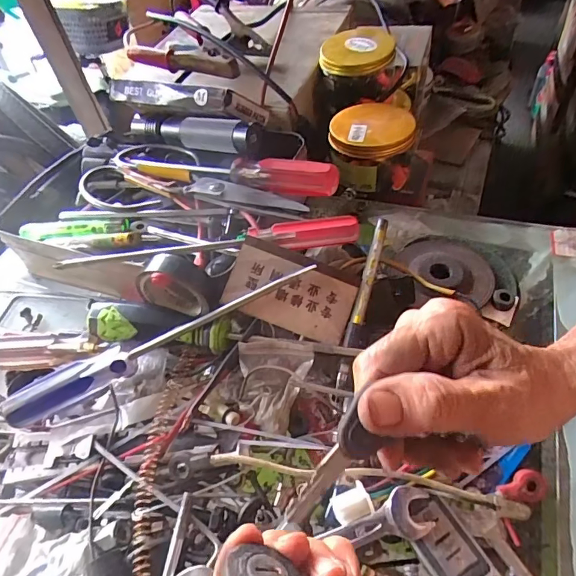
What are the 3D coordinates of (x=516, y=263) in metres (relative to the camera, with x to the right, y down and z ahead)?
(0.200, -0.021, 0.387)

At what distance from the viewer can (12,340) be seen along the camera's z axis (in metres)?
0.338

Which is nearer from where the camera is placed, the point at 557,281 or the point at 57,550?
the point at 57,550

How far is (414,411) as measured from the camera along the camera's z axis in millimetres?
169

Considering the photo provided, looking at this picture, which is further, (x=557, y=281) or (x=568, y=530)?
(x=557, y=281)

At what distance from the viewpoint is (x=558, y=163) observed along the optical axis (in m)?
1.708

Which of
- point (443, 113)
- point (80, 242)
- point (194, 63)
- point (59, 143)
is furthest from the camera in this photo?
point (59, 143)

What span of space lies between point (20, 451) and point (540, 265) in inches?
17.04

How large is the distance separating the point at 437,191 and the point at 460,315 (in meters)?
0.477

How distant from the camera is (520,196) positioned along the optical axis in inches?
69.46

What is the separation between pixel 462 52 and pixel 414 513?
35.45 inches

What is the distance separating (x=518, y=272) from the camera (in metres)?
0.380

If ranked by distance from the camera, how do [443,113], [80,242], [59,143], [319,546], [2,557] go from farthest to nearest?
[59,143] → [443,113] → [80,242] → [2,557] → [319,546]

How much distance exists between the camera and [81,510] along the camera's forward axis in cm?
27.9

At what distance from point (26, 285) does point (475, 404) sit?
411mm

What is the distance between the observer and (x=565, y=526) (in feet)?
0.851

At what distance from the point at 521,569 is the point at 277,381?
172 mm

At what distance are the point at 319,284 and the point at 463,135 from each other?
20.72 inches

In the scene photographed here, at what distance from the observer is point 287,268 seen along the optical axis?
1.036 feet

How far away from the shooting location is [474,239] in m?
0.407

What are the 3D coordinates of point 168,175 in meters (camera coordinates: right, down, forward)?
(-0.109, -0.103, 0.404)

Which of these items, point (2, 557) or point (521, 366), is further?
point (2, 557)

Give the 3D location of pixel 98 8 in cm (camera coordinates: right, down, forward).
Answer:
(-87.3, -128.7, 203.9)
